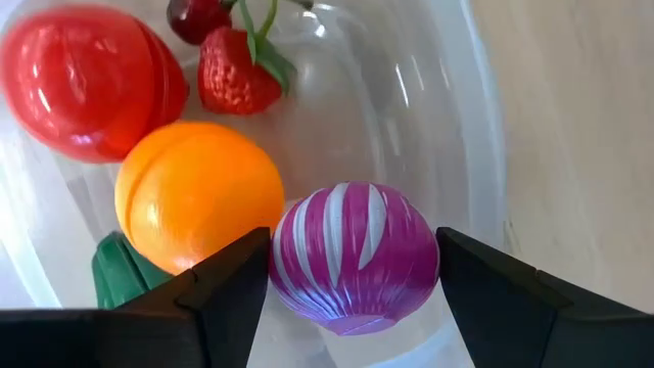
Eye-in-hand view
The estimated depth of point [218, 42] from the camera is 12 cm.
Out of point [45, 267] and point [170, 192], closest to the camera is point [170, 192].
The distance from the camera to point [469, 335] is 9 cm.
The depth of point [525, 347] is 7 cm.
